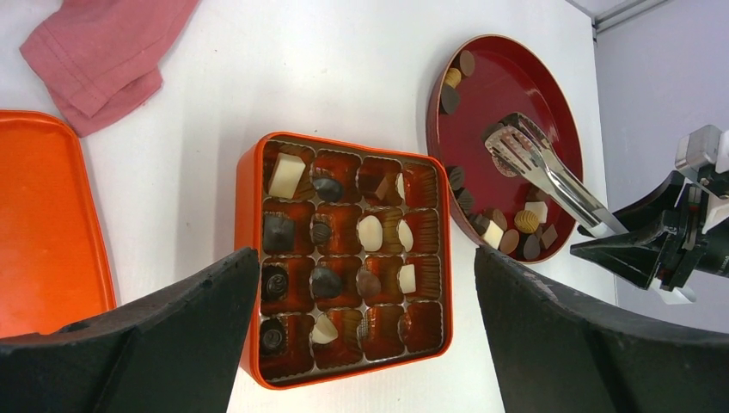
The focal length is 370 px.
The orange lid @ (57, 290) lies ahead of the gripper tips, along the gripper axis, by 3 cm.
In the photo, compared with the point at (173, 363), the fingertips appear higher.
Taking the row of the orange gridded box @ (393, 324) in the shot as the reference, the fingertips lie above it.
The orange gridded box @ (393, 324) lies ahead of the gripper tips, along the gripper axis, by 5 cm.
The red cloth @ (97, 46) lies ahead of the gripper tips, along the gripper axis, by 15 cm.
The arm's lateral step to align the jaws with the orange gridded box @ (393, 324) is 2 cm to the right.
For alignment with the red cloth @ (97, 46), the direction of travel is left.
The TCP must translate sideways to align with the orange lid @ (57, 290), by 20 cm to the left.
